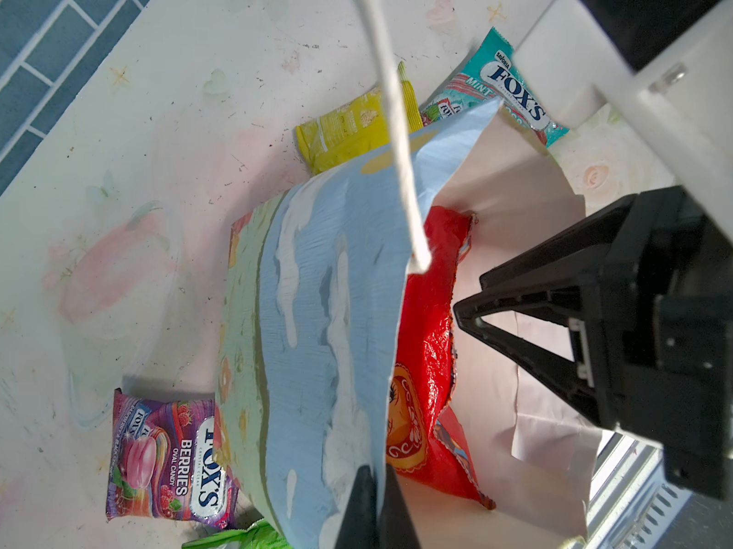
Depth-wise, the spot at pixel column 160, row 379 or the spot at pixel column 709, row 36: which comes first?
the spot at pixel column 709, row 36
Which lies at a shorter distance from the camera: the spot at pixel column 191, row 453 or the spot at pixel column 719, row 410?
the spot at pixel column 719, row 410
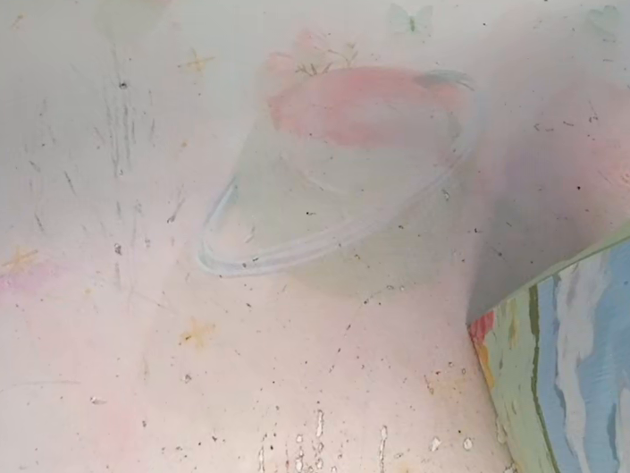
Depth-wise, the spot at pixel column 543, row 384 or the spot at pixel column 410, row 219: which comes first?
the spot at pixel column 543, row 384
Which lies at a shorter distance from the camera: the spot at pixel column 512, row 350 or the spot at pixel column 359, row 51?
the spot at pixel column 512, row 350
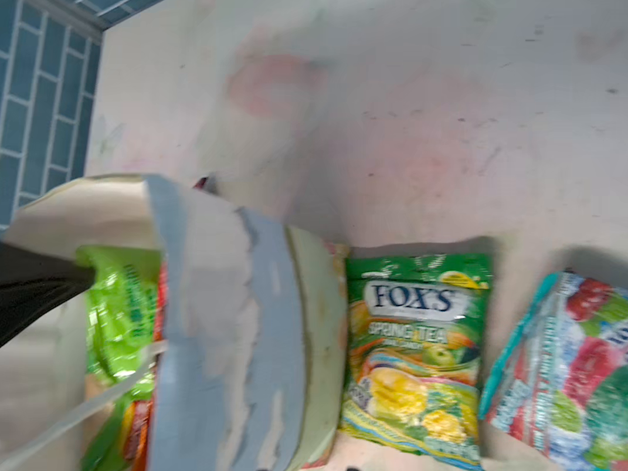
Depth-wise, the spot at pixel column 367, row 183 or the spot at pixel column 248, row 39: which comes first?
the spot at pixel column 367, row 183
Which lies at a shorter distance from the camera: the spot at pixel column 116, row 10 or the spot at pixel column 109, row 293?
the spot at pixel column 109, row 293
